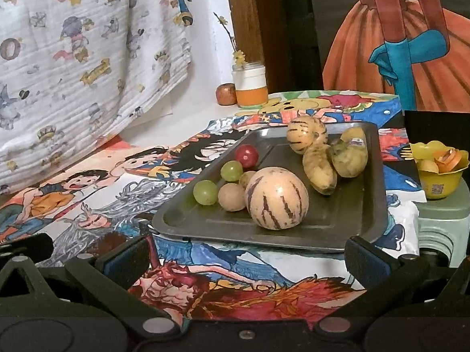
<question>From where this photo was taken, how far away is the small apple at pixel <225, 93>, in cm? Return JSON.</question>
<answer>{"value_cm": 75.2}</answer>
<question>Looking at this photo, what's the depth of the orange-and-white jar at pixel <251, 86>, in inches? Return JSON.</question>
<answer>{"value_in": 26.9}</answer>
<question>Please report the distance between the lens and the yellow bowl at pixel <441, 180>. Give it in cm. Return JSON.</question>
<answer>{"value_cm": 59.9}</answer>
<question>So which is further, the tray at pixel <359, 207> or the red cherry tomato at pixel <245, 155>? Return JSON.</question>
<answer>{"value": "red cherry tomato"}</answer>
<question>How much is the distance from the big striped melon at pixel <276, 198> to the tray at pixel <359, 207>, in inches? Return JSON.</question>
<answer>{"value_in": 3.1}</answer>
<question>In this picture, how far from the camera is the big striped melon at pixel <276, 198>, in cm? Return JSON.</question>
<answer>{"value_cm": 21.9}</answer>
